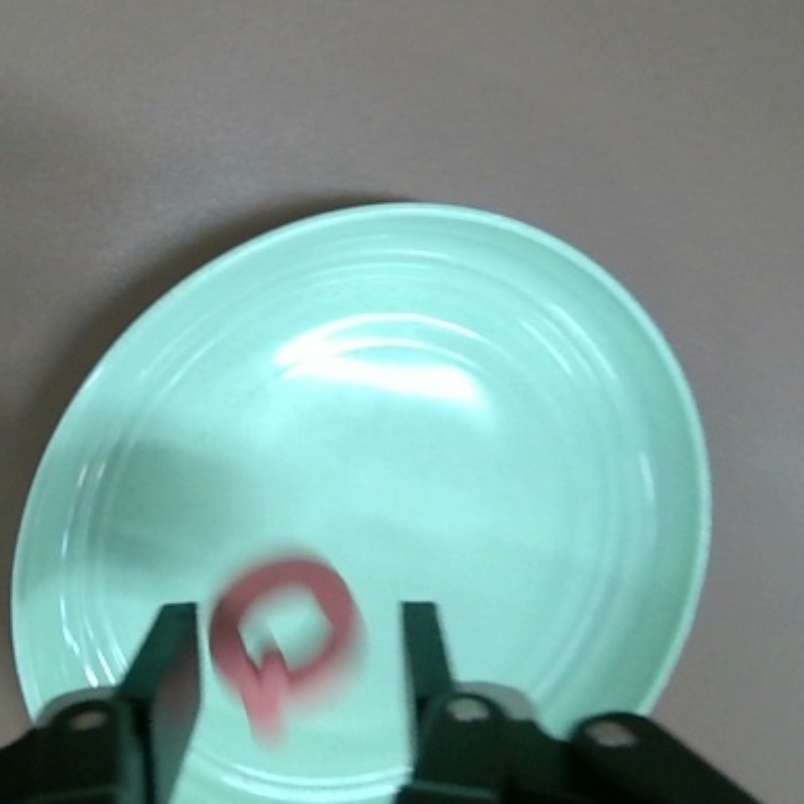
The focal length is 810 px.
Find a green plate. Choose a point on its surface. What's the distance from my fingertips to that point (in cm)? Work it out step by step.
Where the fingertips would meet: pixel (298, 644), depth ≈ 16.4 cm
Green plate: pixel (410, 393), depth ≈ 22.9 cm
Forward = object depth − fingertip depth = 22.9 − 16.4 = 6.5 cm
Right of the fingertips ≈ 2.7 cm
Down from the fingertips ≈ -4.7 cm
Straight-line distance = √(forward² + right² + down²) = √(6.5² + 2.7² + (-4.7)²) = 8.5 cm
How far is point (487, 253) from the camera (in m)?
0.217
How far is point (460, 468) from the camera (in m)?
0.237
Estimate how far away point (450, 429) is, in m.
0.234
